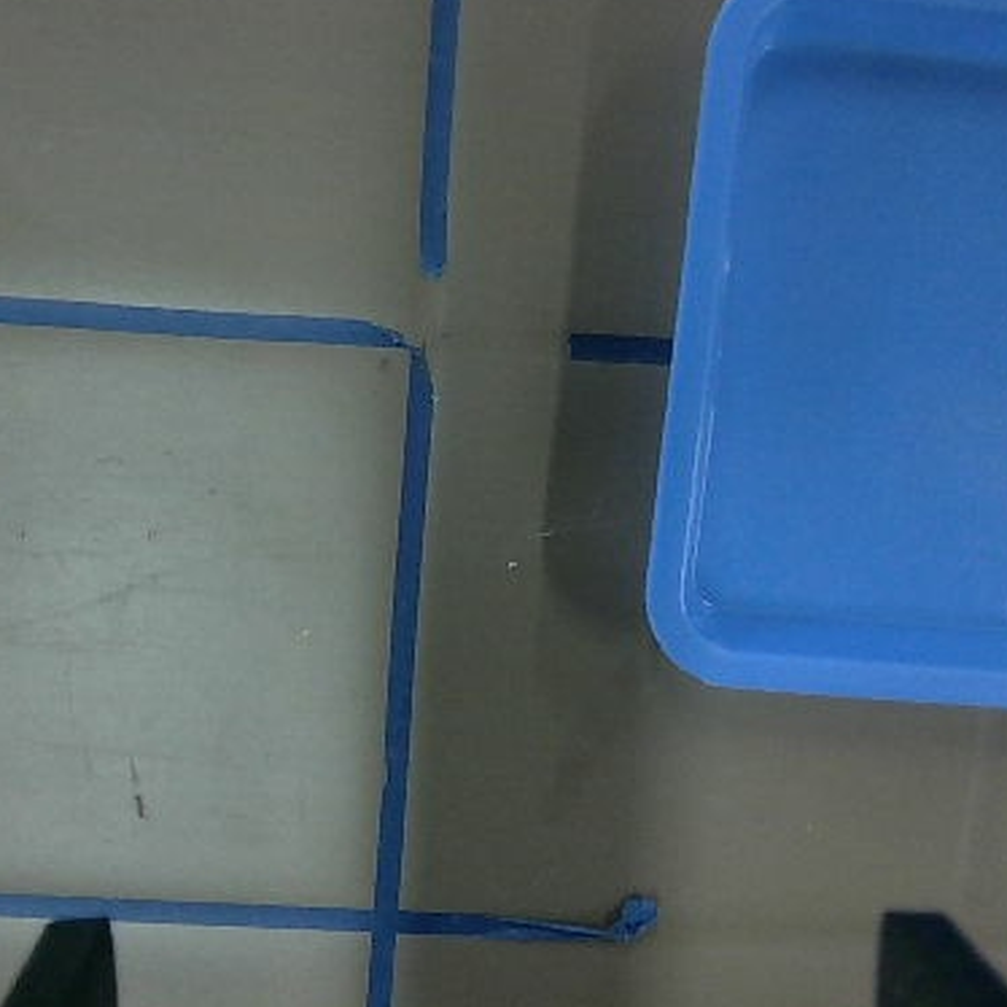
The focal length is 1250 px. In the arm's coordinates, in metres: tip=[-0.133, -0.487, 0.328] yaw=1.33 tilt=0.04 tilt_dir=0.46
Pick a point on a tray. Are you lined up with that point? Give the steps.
Tray: pixel (965, 437)
Going straight down, the gripper lands at: (413, 508)
Error right in the image ~ 0.217 m
Error up in the image ~ 0.027 m
Image right, in the arm's axes = (cos(yaw), sin(yaw)) = (cos(1.33), sin(1.33)) = (0.238, 0.971)
Image up, in the arm's axes = (-sin(yaw), cos(yaw)) = (-0.971, 0.238)
Move = error right * image right + error up * image up = 0.217 * (0.238, 0.971) + 0.027 * (-0.971, 0.238) = (0.025, 0.217) m
Goal = tip + move = (-0.133, -0.487) + (0.025, 0.217) = (-0.108, -0.270) m
Distance to move = sqrt(0.025**2 + 0.217**2) = 0.218 m
Lined up (within 0.02 m)? 0.218 >= 0.02, so no
